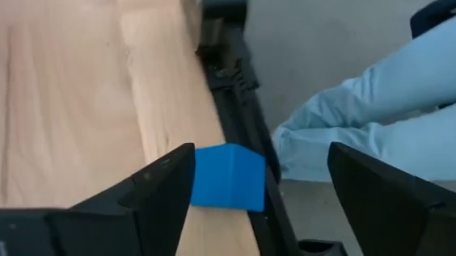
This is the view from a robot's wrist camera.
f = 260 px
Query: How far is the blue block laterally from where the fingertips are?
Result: Left 13 mm.
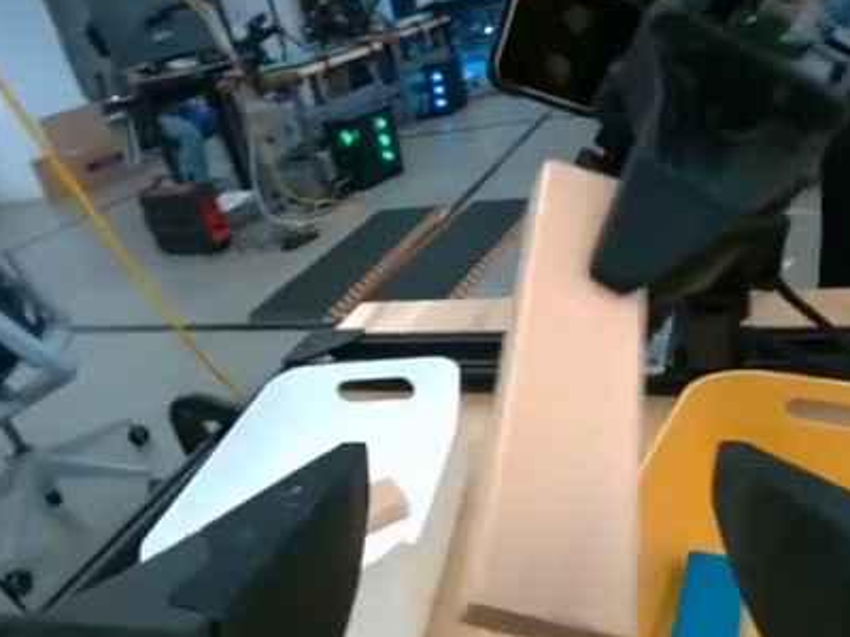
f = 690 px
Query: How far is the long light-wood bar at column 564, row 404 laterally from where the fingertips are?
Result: Right 9 mm.
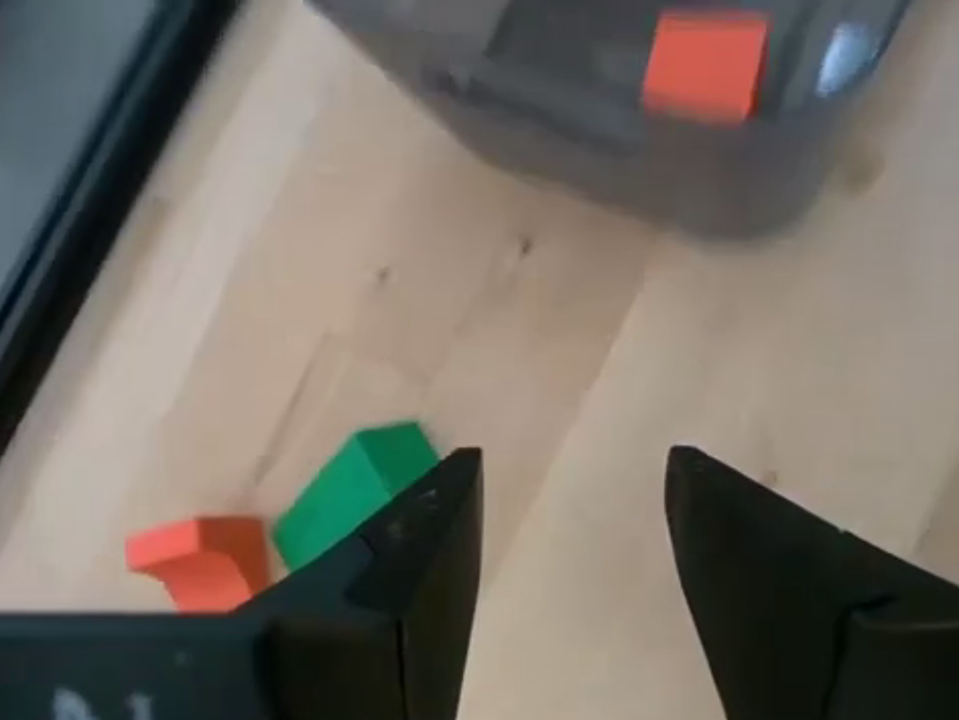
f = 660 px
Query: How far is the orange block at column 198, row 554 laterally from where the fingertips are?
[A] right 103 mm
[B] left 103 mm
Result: B
